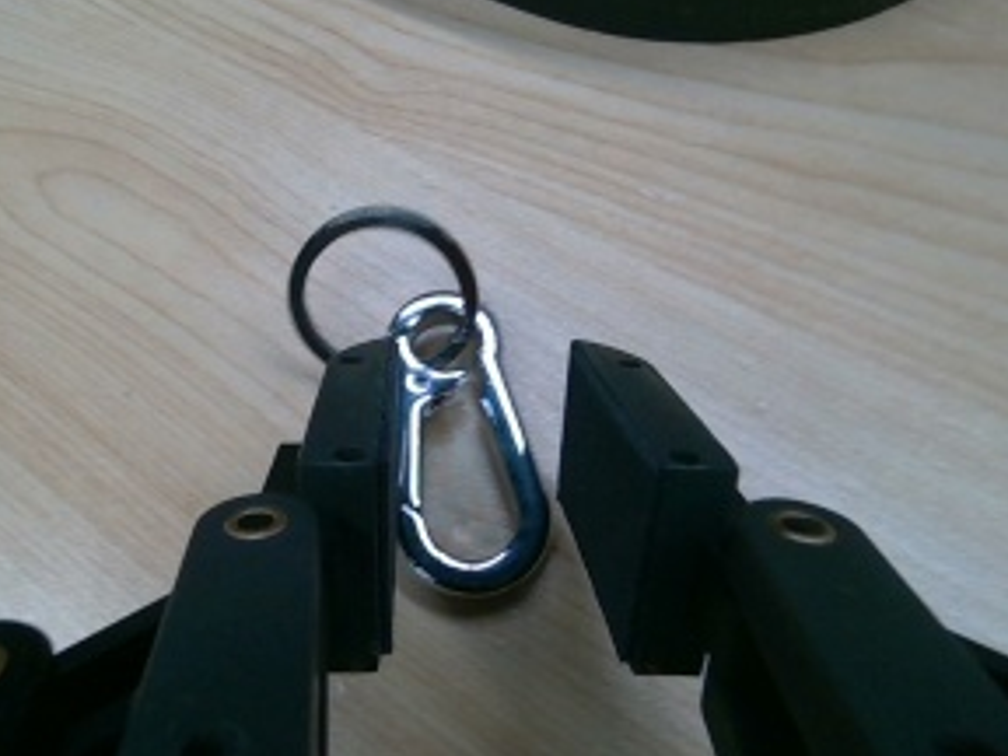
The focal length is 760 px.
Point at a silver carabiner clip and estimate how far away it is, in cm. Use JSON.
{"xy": [488, 575], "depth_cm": 10.7}
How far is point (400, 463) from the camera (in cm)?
11.5
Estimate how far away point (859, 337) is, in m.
0.12
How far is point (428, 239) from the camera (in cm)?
13.5
